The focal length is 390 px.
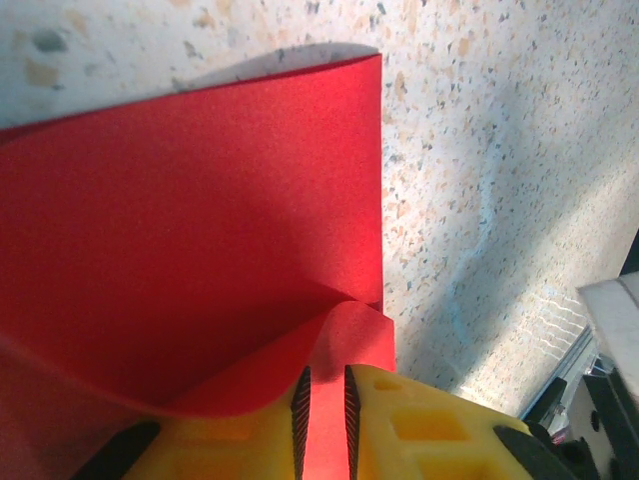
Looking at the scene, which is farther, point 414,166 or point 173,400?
point 414,166

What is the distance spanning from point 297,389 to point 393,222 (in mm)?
46

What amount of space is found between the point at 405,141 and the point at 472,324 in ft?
0.343

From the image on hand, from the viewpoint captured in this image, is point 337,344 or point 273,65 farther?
point 337,344

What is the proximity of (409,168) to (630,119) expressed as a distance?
21.6 centimetres

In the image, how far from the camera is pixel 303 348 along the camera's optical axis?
0.084m

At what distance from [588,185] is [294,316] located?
0.209 m

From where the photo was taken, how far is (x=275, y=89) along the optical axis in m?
0.061

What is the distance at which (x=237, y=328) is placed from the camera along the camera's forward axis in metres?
0.073

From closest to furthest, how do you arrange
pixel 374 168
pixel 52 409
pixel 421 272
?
pixel 52 409
pixel 374 168
pixel 421 272

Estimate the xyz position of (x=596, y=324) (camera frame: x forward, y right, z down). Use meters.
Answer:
(0.088, 0.063, 0.019)

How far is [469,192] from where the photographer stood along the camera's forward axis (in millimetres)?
120

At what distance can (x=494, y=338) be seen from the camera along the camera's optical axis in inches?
7.60

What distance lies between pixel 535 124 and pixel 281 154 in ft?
0.369

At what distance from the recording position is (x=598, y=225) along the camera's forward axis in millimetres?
271

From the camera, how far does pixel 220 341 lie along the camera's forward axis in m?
0.071

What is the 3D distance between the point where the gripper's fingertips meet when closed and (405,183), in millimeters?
52

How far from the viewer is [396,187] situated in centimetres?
9.4

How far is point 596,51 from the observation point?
0.153 metres

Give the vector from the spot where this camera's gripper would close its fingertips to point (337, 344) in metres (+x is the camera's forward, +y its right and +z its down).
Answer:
(0.003, 0.003, -0.008)

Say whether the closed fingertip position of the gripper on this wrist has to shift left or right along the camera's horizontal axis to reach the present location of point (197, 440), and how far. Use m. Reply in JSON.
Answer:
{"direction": "left", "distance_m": 0.020}

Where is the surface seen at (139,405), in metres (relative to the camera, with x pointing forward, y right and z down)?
(0.064, -0.030, 0.028)

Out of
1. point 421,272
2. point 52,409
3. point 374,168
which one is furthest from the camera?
point 421,272

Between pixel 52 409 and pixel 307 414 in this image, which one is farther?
pixel 307 414

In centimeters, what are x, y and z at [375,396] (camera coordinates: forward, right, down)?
(7.2, 1.0, 2.9)

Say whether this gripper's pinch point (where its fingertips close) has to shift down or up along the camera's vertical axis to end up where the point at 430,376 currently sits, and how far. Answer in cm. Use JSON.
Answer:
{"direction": "down", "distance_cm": 2.0}

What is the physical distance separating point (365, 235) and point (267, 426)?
46 mm
